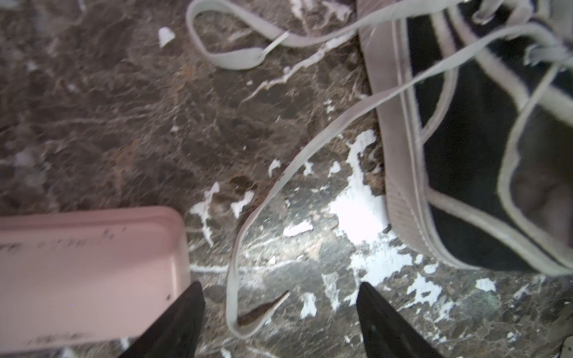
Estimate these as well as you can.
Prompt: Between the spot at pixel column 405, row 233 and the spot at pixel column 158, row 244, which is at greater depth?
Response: The spot at pixel column 405, row 233

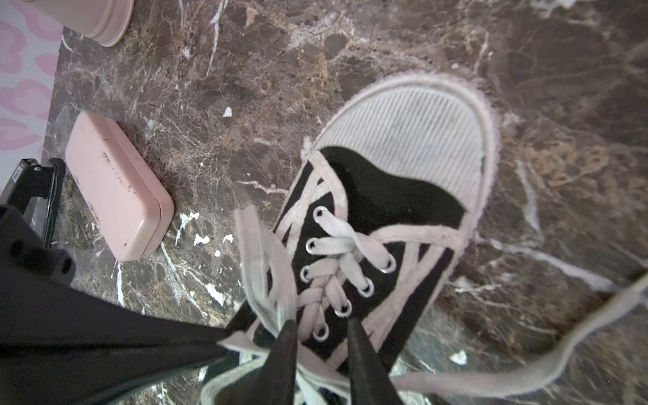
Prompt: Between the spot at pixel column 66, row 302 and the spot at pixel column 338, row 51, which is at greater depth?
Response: The spot at pixel column 338, row 51

